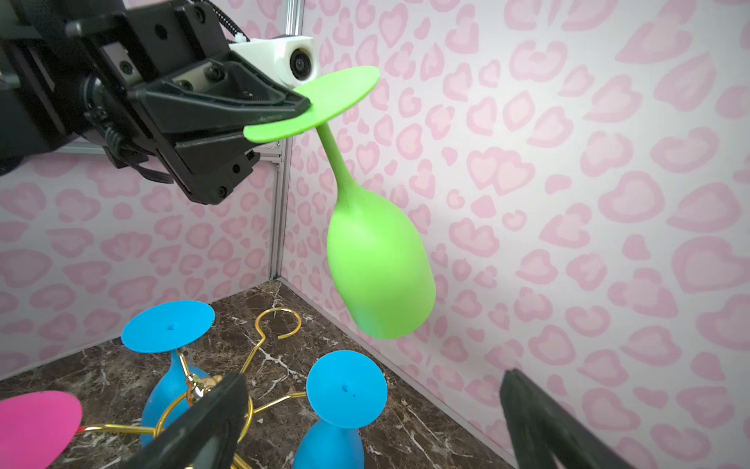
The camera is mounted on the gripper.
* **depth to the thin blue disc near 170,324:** 0.270 m.
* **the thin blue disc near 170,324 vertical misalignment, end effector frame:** 0.111 m down.
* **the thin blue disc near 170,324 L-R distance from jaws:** 0.206 m left.
